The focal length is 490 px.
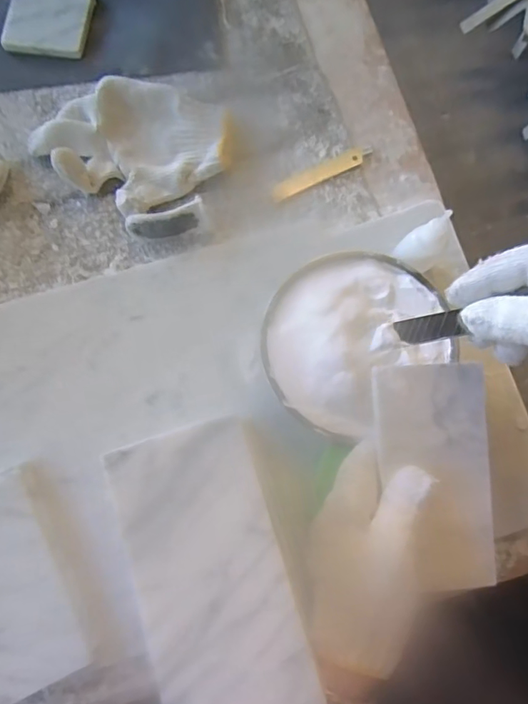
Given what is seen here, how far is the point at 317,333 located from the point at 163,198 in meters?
0.20

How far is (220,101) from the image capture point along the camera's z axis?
1.549ft

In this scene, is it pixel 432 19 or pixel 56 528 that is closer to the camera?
pixel 56 528

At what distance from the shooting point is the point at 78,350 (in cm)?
41.4

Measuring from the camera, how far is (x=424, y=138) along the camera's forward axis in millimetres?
1430

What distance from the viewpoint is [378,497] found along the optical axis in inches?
12.30

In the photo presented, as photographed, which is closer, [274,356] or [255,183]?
[274,356]

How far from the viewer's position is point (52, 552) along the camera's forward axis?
36.1 cm

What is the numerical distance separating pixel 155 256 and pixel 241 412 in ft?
0.54

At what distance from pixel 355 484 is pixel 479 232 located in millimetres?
1348

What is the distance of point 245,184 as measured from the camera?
18.05 inches

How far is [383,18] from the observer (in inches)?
55.28

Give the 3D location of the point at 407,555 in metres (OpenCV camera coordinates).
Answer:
(0.085, 0.121, 0.282)

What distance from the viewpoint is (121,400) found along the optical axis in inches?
15.90

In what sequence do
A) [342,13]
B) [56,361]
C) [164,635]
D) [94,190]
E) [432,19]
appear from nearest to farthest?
[164,635] < [56,361] < [94,190] < [342,13] < [432,19]

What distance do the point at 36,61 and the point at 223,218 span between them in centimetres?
24.4

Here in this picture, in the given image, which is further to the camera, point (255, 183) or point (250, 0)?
point (250, 0)

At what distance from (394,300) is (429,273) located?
0.116 feet

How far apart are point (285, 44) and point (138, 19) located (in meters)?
0.15

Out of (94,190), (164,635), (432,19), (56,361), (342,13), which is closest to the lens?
(164,635)

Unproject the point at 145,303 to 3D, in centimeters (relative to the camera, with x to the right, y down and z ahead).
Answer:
(-10.2, -4.2, 42.4)

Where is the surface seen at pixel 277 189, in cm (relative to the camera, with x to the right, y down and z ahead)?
(1.3, -14.9, 45.6)

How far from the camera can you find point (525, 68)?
1.37 meters
